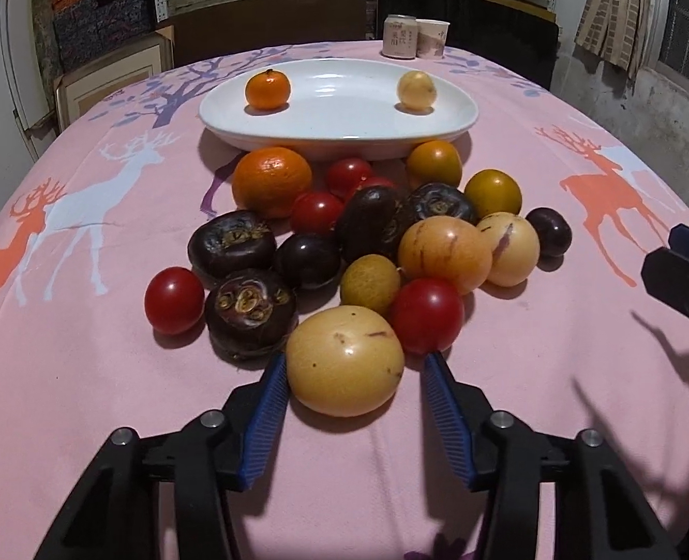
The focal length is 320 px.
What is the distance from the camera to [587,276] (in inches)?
6.33

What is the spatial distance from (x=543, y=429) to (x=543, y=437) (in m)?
0.053

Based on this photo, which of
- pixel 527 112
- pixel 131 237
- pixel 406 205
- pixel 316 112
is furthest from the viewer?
pixel 527 112

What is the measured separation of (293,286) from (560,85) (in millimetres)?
1957

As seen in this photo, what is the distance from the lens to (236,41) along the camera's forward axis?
0.997 meters

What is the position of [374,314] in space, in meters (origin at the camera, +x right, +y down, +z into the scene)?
(0.011, 0.013, 0.115)

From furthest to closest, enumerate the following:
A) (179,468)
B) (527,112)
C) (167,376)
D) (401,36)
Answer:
1. (401,36)
2. (527,112)
3. (167,376)
4. (179,468)

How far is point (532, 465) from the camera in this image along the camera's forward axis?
55 millimetres

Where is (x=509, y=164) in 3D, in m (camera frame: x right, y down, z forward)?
(0.146, -0.103, 0.242)

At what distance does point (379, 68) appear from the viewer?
1.087ft

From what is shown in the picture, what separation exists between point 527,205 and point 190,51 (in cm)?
141.8

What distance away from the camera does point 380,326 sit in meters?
0.110

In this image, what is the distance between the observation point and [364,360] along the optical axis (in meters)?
0.100

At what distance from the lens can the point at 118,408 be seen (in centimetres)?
10.9

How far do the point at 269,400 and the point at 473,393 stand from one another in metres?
0.063

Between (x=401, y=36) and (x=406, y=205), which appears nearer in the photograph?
(x=406, y=205)

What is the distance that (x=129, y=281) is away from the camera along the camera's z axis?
6.07 inches

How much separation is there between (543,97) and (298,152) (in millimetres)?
464

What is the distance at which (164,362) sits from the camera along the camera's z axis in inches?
4.98

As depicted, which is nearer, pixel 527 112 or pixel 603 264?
pixel 603 264

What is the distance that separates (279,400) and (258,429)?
0.082 feet

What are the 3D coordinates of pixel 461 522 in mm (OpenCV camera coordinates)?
(41, 88, 84)

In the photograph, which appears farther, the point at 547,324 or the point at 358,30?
the point at 358,30
